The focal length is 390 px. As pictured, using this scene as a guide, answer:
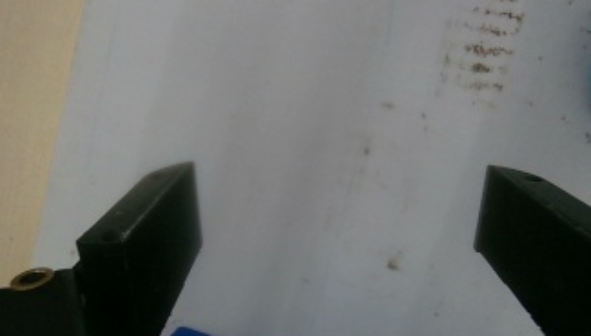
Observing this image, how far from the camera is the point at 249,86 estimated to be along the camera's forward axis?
0.259 meters

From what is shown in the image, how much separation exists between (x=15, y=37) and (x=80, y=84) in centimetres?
8.0

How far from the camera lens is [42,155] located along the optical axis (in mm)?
300

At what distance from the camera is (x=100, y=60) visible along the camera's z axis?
0.888 feet

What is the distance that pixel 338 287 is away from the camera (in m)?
0.258

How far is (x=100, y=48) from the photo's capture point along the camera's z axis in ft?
0.887

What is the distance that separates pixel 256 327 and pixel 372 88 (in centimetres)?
17.7

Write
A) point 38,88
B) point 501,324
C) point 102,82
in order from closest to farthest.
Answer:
point 501,324 < point 102,82 < point 38,88

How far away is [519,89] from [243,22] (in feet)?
0.585

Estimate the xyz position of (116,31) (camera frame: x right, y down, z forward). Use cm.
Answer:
(-12.1, -9.2, 26.8)

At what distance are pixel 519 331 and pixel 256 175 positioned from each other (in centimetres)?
19.6

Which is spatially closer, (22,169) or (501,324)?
(501,324)

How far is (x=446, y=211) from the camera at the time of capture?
24.8 centimetres

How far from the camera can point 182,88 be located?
0.265m

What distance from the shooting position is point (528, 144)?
0.791 ft

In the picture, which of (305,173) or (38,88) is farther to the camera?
(38,88)

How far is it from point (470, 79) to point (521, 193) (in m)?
0.178

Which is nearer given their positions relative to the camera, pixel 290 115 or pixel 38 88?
pixel 290 115

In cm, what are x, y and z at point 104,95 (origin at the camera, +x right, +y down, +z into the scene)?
(-13.1, -5.0, 27.1)

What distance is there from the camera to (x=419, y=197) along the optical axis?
25.0 centimetres

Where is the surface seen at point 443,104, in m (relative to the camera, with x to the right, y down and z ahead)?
(0.093, -0.040, 0.246)

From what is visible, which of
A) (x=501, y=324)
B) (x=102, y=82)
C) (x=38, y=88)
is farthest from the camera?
(x=38, y=88)

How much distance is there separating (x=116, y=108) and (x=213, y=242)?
0.113 m
